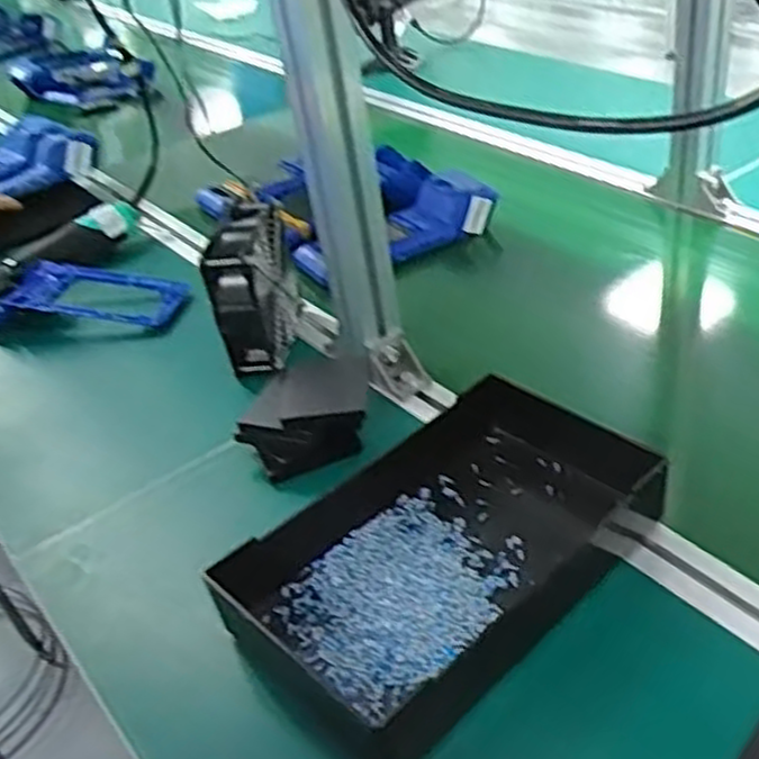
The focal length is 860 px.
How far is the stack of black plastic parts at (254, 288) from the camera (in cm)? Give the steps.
Edge pixels: (233, 204), (270, 375)
Real size ≈ 15.5 cm
Size in the image = sqrt((270 - 233)^2 + (375 - 204)^2) = 175 px
Distance = focal length * real size / size in the image = 860 * 15.5 / 175 = 76.2 cm
